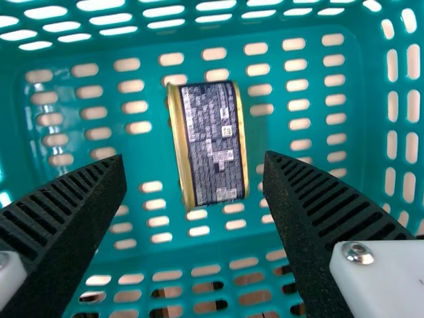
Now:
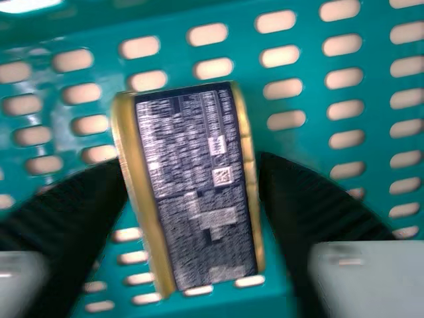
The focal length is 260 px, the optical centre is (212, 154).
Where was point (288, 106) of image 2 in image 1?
[263, 101]
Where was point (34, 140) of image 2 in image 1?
[94, 116]
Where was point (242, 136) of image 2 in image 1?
[238, 108]
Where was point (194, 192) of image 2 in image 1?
[210, 139]
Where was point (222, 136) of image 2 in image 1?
[227, 108]
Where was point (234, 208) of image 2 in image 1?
[232, 150]
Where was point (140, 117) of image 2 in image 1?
[183, 95]
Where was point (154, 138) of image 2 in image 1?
[191, 107]
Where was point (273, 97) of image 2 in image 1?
[253, 94]
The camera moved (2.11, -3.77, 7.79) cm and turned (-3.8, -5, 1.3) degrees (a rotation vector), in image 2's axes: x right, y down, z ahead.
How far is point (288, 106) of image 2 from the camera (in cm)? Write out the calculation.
In image 1: (263, 101)
Lens distortion: small
With the camera's turn undone = (263, 101) rotated by (3.8, 5, -1.3) degrees = (287, 80)
Disparity in y = 80 − 106 = -26 px
Pixels from centre = 80 − 154 = -74 px
Depth = (focal length × move down − pixels from centre × move ahead) / disparity = (260 × (-3.77) − (-74) × 7.79) / (-26) = (-980.2 − (-576.46)) / (-26) = -403.74 / (-26) = 15.5 cm
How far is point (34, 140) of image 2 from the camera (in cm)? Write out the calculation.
In image 1: (94, 116)
Lens distortion: small
With the camera's turn undone = (94, 116) rotated by (3.8, 5, -1.3) degrees = (118, 102)
Disparity in x = 118 − 34 = 84 px
Pixels from centre = 118 − 212 = -94 px
Depth = (focal length × move right − pixels from centre × move ahead) / disparity = (260 × 2.11 − (-94) × 7.79) / 84 = (548.6 − (-732.26)) / 84 = 1280.86 / 84 = 15.2 cm
